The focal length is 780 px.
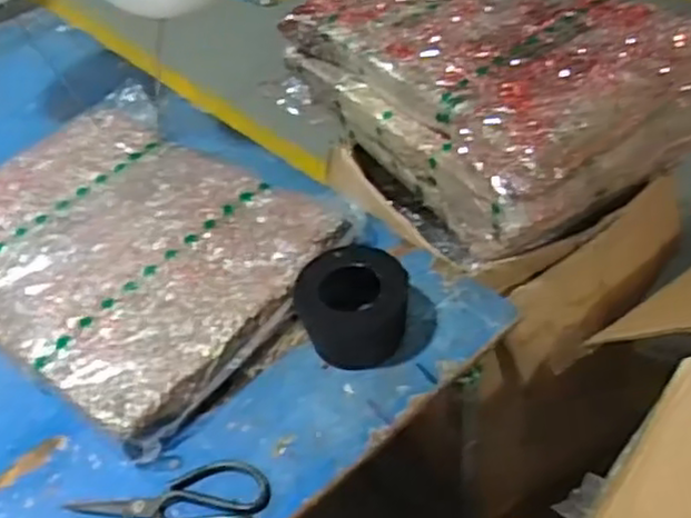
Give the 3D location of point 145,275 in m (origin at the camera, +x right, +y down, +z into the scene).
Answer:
(-0.224, 0.018, 0.891)

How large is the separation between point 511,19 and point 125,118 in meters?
0.579

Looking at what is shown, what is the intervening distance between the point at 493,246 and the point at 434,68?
0.804 feet

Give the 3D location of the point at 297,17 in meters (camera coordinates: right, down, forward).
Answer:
(-0.072, -0.367, 1.181)

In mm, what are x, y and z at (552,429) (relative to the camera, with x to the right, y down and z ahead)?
(357, 293, 1341)

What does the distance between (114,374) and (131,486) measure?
0.110 m

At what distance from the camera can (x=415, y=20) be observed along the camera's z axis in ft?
3.611

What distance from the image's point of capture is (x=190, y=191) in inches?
39.73

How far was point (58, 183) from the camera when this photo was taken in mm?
1044

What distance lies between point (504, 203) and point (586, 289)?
0.230 meters

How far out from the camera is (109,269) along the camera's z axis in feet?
2.975

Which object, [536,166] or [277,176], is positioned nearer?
[536,166]

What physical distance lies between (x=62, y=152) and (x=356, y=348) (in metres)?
0.554

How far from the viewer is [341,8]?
3.842 feet

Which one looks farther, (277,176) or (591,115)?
(277,176)

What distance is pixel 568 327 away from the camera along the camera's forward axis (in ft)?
3.344

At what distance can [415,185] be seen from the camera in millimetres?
1076

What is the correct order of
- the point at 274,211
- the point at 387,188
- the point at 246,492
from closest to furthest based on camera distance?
the point at 246,492 < the point at 274,211 < the point at 387,188

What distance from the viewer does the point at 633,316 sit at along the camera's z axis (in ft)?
3.491

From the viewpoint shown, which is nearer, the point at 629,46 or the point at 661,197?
the point at 629,46

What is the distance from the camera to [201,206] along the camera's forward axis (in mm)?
981

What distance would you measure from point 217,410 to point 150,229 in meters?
0.256

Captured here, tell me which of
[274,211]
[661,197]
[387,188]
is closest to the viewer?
[274,211]
